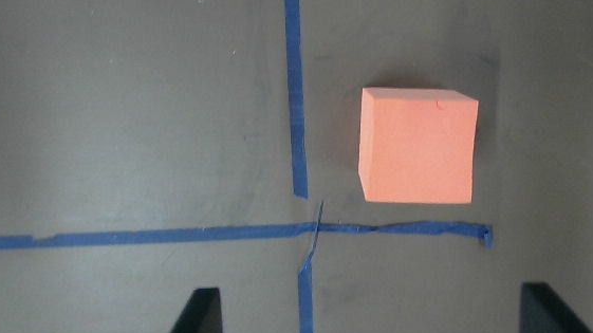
* **gripper centering move for the orange block @ (417, 139) (m; positive means left and down):** [-0.035, -0.035]
* **fingertips to the orange block @ (417, 139) along approach axis (m):** 0.120
